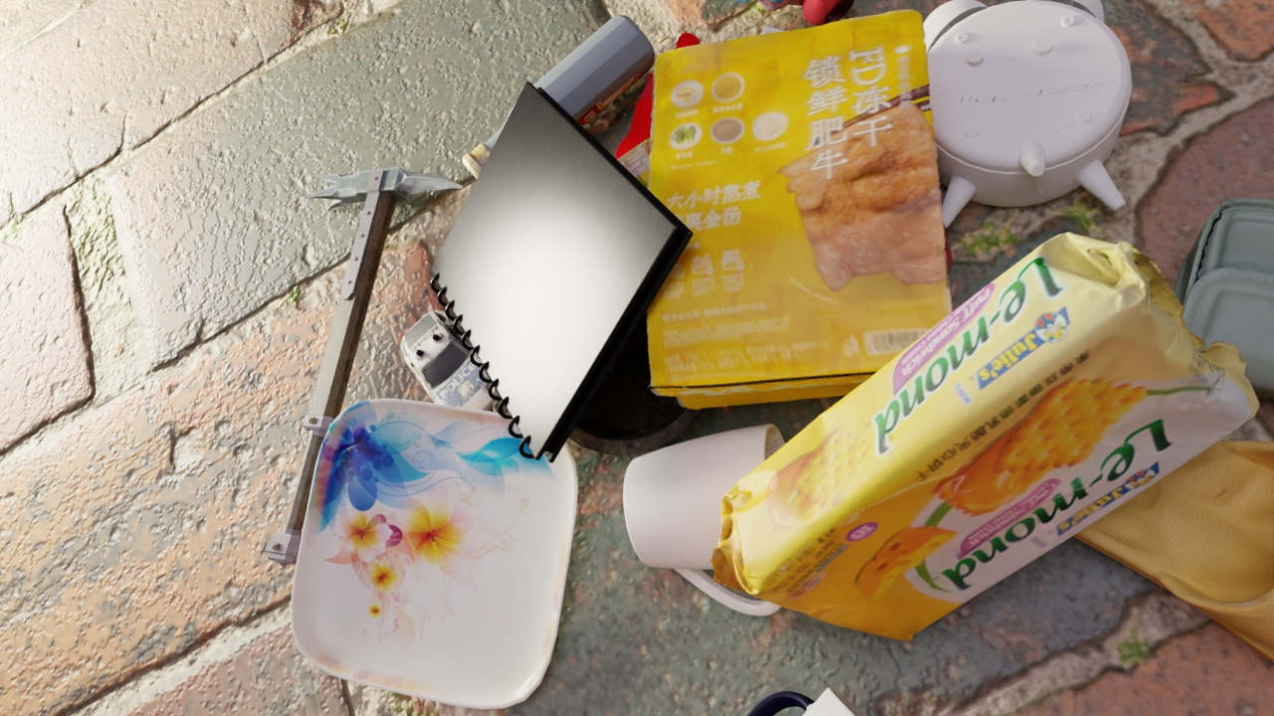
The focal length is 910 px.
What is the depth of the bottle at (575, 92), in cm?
69.4
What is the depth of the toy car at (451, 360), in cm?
65.1
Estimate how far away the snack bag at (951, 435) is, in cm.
44.1
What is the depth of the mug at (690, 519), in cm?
54.7
